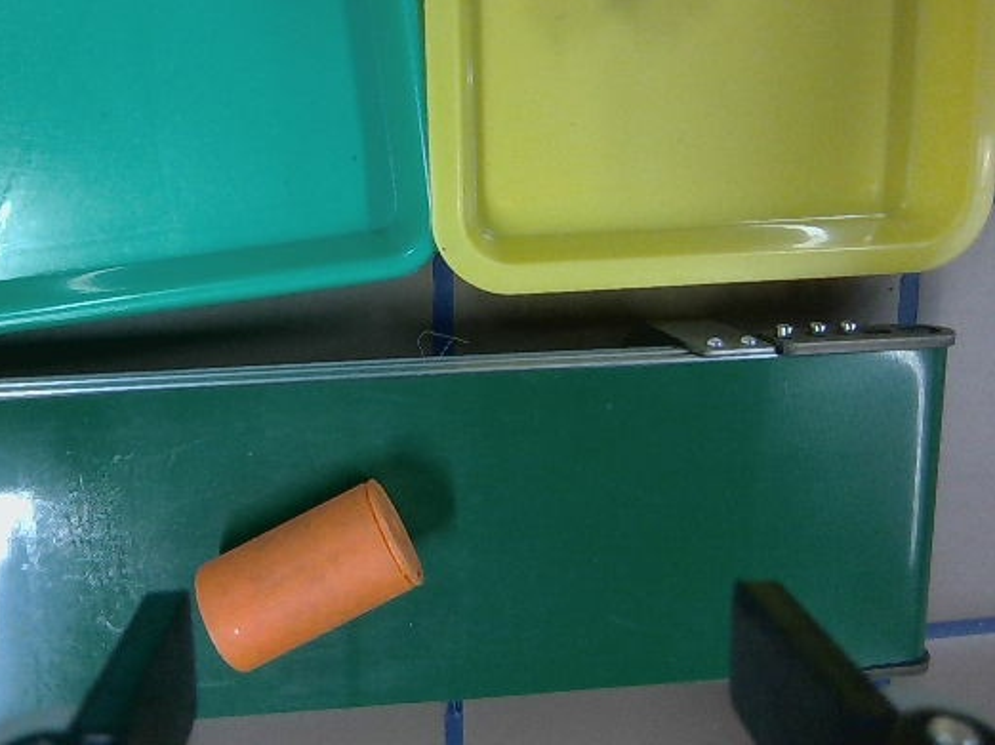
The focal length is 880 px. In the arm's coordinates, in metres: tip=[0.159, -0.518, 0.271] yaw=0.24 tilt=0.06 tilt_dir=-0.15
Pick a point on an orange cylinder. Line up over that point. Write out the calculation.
Orange cylinder: at (342, 559)
Where the gripper would land: (393, 371)
Gap right in the picture ≈ -0.023 m
Gap up in the picture ≈ -0.069 m
Picture right, in the arm's axes = (cos(yaw), sin(yaw)) = (cos(0.24), sin(0.24)) = (0.971, 0.238)
Picture up, in the arm's axes = (-sin(yaw), cos(yaw)) = (-0.238, 0.971)
Move = gap right × picture right + gap up × picture up = -0.023 × (0.971, 0.238) + (-0.069) × (-0.238, 0.971) = (-0.006, -0.072) m
New position = tip + move = (0.159, -0.518) + (-0.006, -0.072) = (0.153, -0.590) m
Distance to move = √((-0.006)² + (-0.072)²) = 0.072 m
Lined up before the move (within 0.02 m)? 0.072 ≥ 0.02, so no
